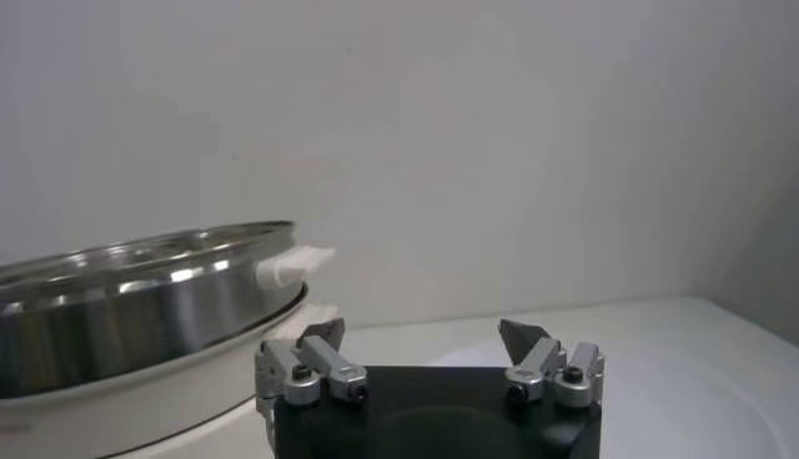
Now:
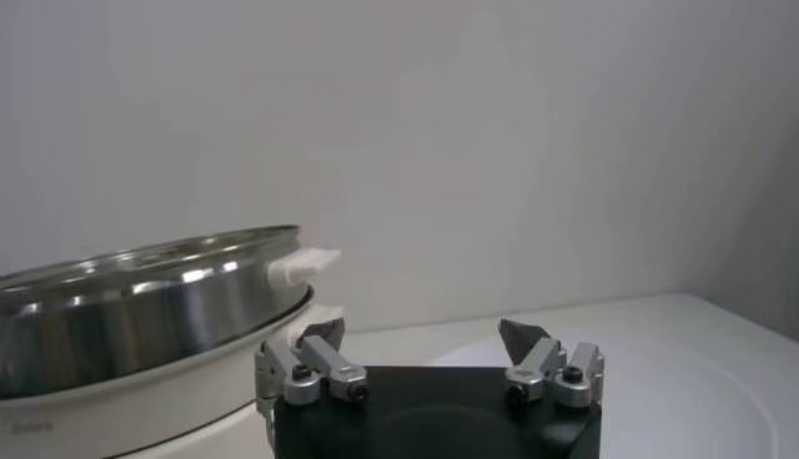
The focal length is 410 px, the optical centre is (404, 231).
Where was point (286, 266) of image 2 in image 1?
[275, 267]
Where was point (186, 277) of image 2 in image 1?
[174, 276]
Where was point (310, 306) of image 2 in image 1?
[303, 305]
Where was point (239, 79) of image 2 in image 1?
[239, 69]
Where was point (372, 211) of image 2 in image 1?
[373, 206]
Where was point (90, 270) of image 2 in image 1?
[81, 263]
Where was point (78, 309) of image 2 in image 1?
[61, 309]
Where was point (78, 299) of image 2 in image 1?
[62, 299]
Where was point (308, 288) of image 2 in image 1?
[303, 287]
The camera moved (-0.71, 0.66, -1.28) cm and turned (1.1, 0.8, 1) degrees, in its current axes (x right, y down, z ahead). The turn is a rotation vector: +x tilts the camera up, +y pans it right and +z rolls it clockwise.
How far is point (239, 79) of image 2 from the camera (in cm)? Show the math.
Same point in image 1: (239, 69)
Lens distortion: small
Without the rotation = (239, 69) rotated by (-1.1, -0.8, -1) degrees = (231, 80)
Parallax in x = 231 − 239 = -8 px, too small to triangulate
Estimated depth ≈ 68.8 cm
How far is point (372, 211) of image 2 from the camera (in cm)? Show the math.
Same point in image 1: (373, 206)
Lens distortion: small
Without the rotation = (373, 206) rotated by (-1.1, -0.8, -1) degrees = (367, 214)
Parallax in x = 367 − 372 = -5 px, too small to triangulate
Estimated depth ≈ 70.2 cm
